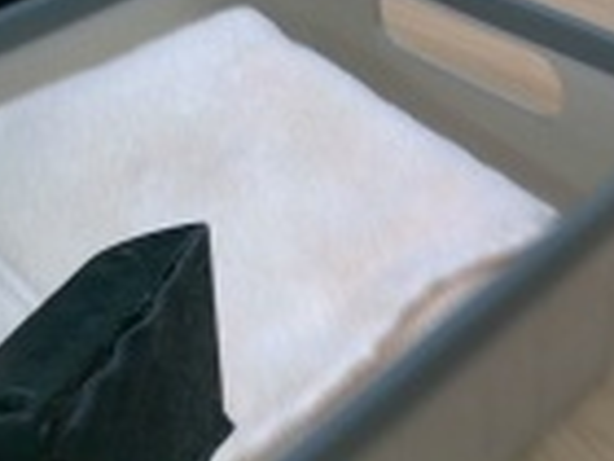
Can you tell me which is farther away, pixel (524, 366) or pixel (594, 423)? Return JSON.
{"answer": "pixel (594, 423)"}
Quick one: depth of pixel (129, 283) (centimetres)? Return JSON.
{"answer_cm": 8.7}
Give me the direct distance from pixel (120, 72) to pixel (208, 125). Measure in centimetres. Return JSON.
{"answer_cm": 3.5}
depth of pixel (120, 72)
Measure in centimetres. Return JSON.
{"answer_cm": 30.4}
What's the z-distance of pixel (199, 160) from the camera (centimetres)? Return JSON.
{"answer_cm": 28.3}
Along the viewing direction, how far away is pixel (85, 116) (centimetres)? Return JSON.
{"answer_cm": 29.3}
